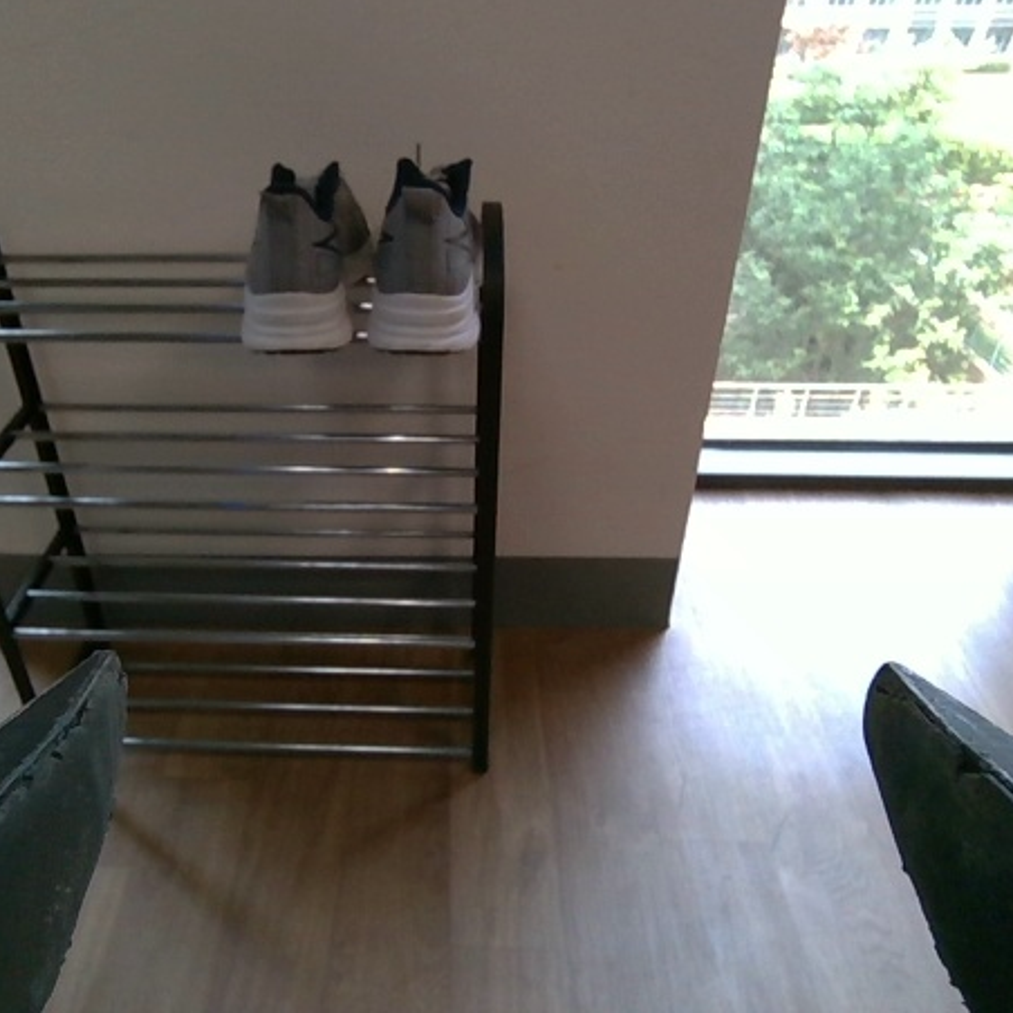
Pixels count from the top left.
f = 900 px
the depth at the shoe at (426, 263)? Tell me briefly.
Maybe 65.4 cm.
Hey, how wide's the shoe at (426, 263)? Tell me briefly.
7.6 cm
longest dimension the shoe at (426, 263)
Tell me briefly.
I'd put the shoe at (426, 263) at 12.6 cm.
